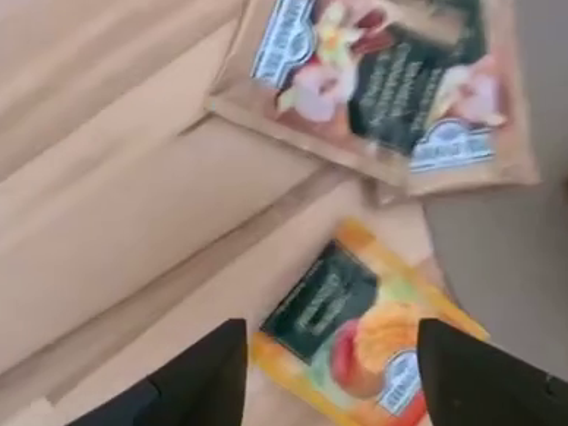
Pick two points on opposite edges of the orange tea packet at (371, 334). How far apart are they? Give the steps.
Physical size ≈ 6.5 cm
Endpoints: (315, 406), (418, 275)
Size in pixels = √((418 − 315)² + (406 − 275)²) = 167 px
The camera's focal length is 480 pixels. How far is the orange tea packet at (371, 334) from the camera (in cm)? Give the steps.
Distance from the camera = focal length × physical size ÷ size in pixels = 480 × 6.5 ÷ 167 = 18.7 cm
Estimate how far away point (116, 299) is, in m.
0.168
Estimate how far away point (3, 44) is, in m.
0.156
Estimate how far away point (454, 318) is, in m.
0.188
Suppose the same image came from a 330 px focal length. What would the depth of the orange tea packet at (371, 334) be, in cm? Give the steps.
Distance from the camera = focal length × physical size ÷ size in pixels = 330 × 6.5 ÷ 167 = 12.8 cm
